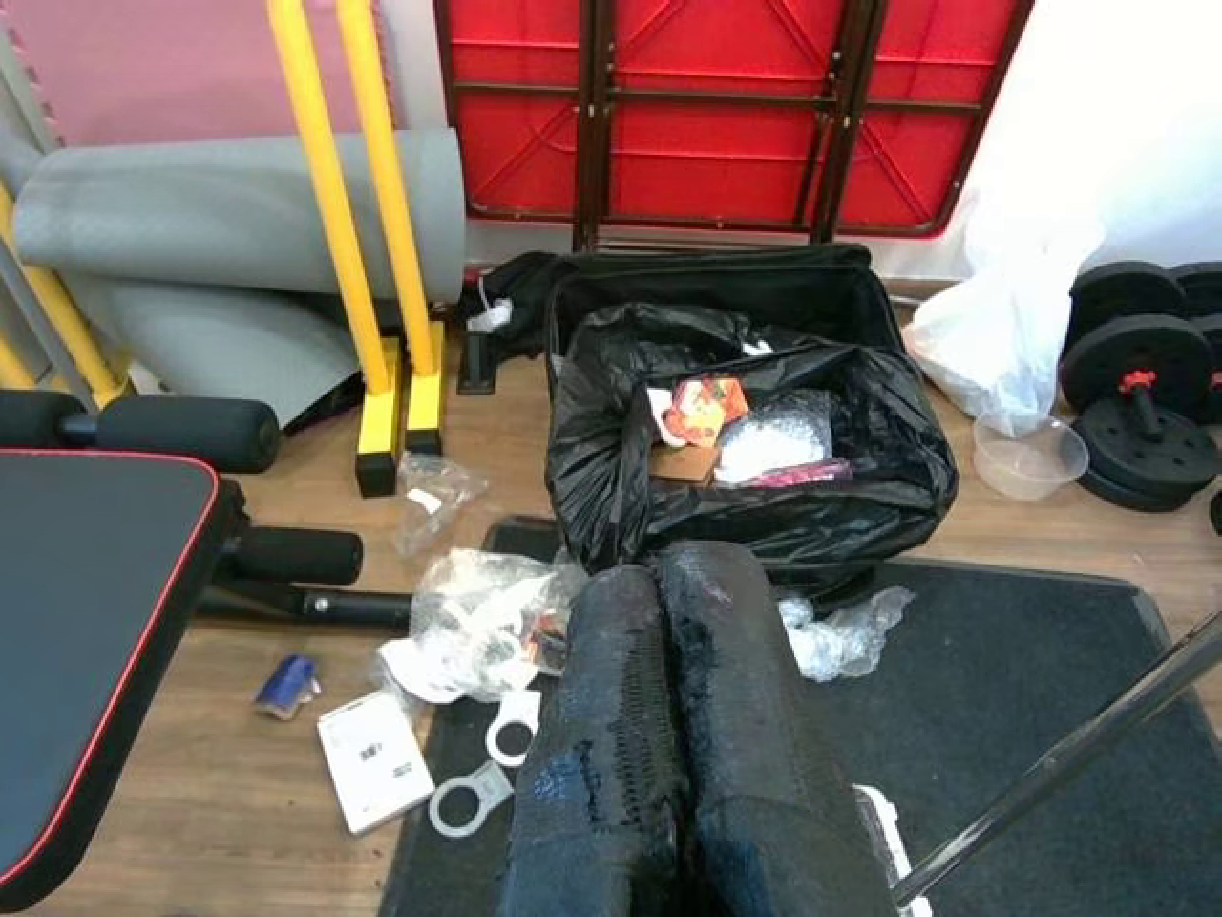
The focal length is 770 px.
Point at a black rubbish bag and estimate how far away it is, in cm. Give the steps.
Position in the image: (812, 533)
Opposite edges: (552, 430), (953, 465)
Apparent span = √((953 - 552)² + (465 - 430)²) = 403 px
Actual span ≈ 50.1 cm
Distance from the camera = focal length · actual span / apparent span = 770 · 50.1 / 403 = 95.7 cm
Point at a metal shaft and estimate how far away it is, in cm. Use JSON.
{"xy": [1028, 784], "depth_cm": 55.2}
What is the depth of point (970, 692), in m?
0.980
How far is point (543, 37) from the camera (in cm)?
115.3
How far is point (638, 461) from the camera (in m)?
0.919
